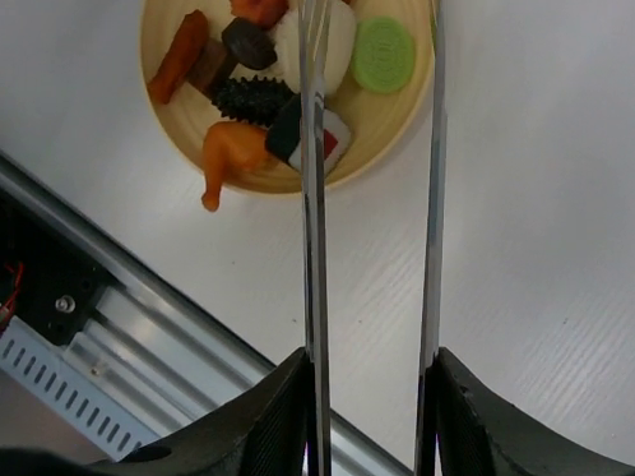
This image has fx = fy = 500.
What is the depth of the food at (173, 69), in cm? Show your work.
Real size ~ 6.6 cm
Opposite edges: (156, 102), (203, 15)
Size in the image = sqrt((203 - 156)**2 + (102 - 15)**2) = 99 px
Distance from the camera = focal length * real size / size in the image = 500 * 6.6 / 99 = 33.3 cm
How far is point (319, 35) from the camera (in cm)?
28.9
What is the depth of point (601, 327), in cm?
32.1
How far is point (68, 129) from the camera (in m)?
0.37
